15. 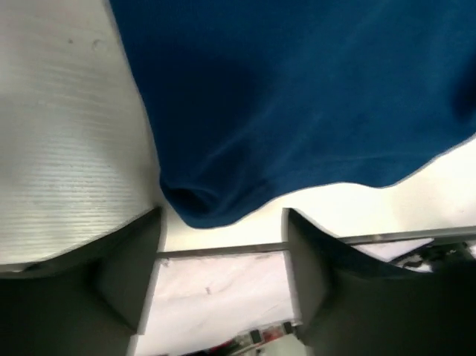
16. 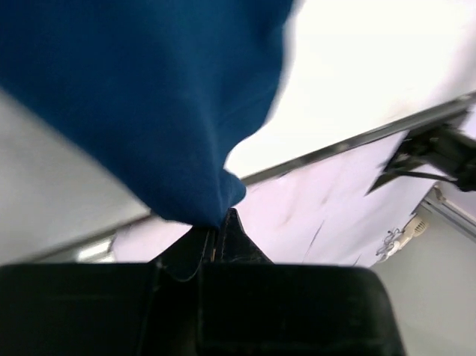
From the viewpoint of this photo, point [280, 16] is 6.5 in away.
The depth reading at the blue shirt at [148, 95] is 5.6 in.
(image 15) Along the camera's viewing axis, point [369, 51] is 4.0 in out.
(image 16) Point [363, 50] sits 9.4 in from the camera.
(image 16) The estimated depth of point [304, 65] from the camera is 8.3 in.
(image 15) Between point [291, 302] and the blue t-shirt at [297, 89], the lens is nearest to the blue t-shirt at [297, 89].
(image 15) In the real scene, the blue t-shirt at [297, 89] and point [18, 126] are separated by 3.6 in, point to point.
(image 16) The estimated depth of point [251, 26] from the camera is 6.4 in.
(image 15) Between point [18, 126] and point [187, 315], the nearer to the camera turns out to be point [18, 126].
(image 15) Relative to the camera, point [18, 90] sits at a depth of 3.1 in.
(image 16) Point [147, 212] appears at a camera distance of 8.3 in.
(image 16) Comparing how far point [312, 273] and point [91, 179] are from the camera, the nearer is point [312, 273].
